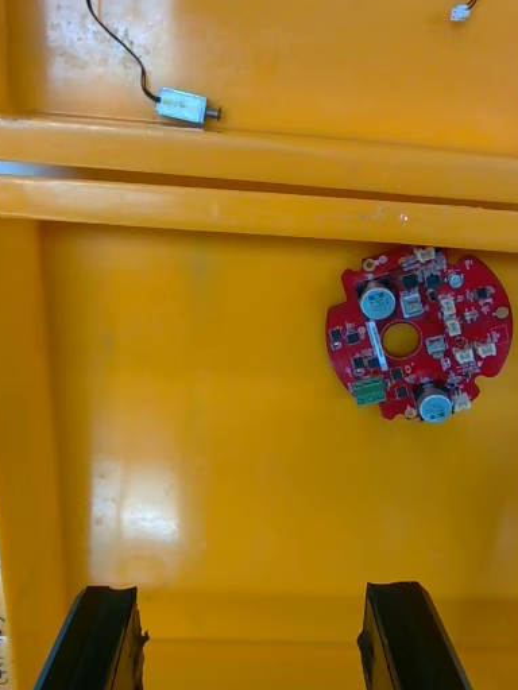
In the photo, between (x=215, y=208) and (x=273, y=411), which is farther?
(x=273, y=411)

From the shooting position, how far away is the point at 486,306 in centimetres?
26.0

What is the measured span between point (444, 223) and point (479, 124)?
0.269 feet

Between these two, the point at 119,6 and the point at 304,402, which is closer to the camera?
the point at 119,6

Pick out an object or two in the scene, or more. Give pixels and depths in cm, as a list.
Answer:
- round red circuit board (417, 336): 27.4 cm

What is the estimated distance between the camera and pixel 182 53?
0.232 m

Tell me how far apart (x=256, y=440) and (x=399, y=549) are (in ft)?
0.382

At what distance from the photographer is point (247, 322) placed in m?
0.272

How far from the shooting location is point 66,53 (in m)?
0.231

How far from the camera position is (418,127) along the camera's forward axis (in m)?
0.244

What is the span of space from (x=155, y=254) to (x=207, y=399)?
81mm

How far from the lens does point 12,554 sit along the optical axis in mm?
247

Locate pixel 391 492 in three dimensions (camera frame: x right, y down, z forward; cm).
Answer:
(7.8, 8.6, 30.8)

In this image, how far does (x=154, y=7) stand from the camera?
0.226 m

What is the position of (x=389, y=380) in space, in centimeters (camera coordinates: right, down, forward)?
(6.8, 1.9, 27.5)

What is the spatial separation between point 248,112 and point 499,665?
0.368 m

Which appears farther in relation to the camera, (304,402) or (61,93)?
(304,402)

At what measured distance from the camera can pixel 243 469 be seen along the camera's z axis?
0.985 ft
